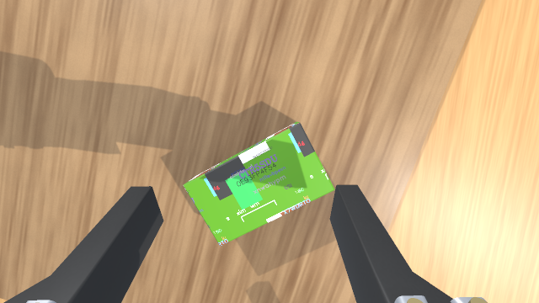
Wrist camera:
### Give the horizontal offset in the image from the fingertips to the surface at column 68, row 191. Give it in centimeters. Roughly is fine. Use a full sentence.
The lateral move that lines the hand up with the surface at column 68, row 191 is 13 centimeters left.

### Which one, up or down in the camera frame, makes the tool point straight at the surface at column 519, row 263? Use a full sentence.
In the wrist camera image, pointing straight at the surface at column 519, row 263 requires the gripper to move down.

### How should the jaws travel relative to themselves to get to the surface at column 457, row 121 (centimeters)? Roughly is fine. Use a full sentence.
Reaching the surface at column 457, row 121 means the fingers travel 13 centimeters right, 2 centimeters up and 5 centimeters forward.

### Tell me if the surface at column 519, row 263 is further right than the fingers.
yes

### Teleop check — nudging the hand 6.5 centimeters forward, would it still be short of the surface at column 68, row 191?
no

